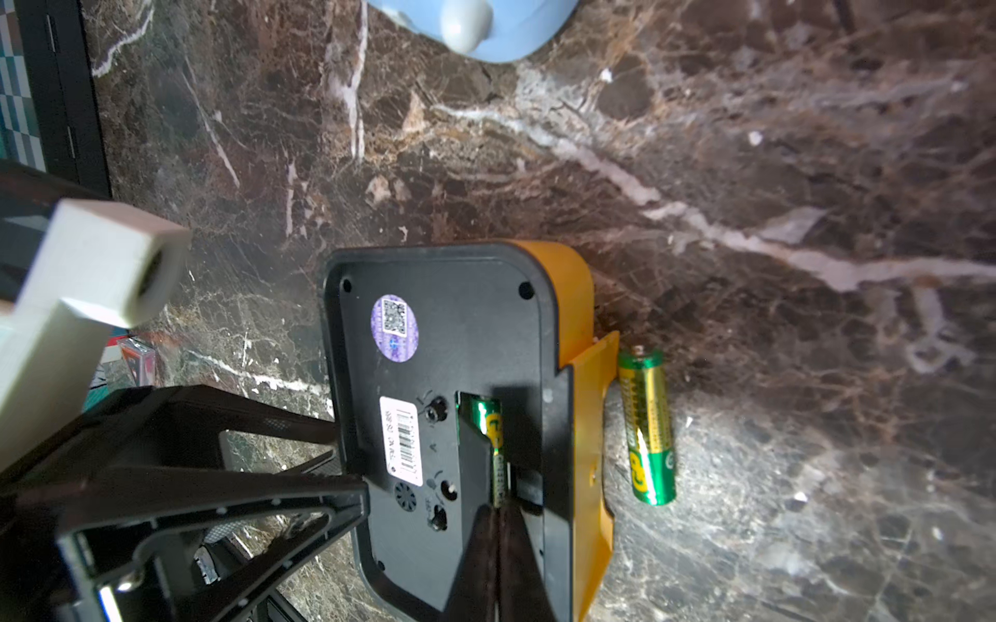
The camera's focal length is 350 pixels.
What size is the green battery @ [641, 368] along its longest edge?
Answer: Measured end to end, the green battery @ [641, 368] is approximately 2.0 in.
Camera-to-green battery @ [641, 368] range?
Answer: Along the camera's viewing axis, the green battery @ [641, 368] is 4.3 in out.
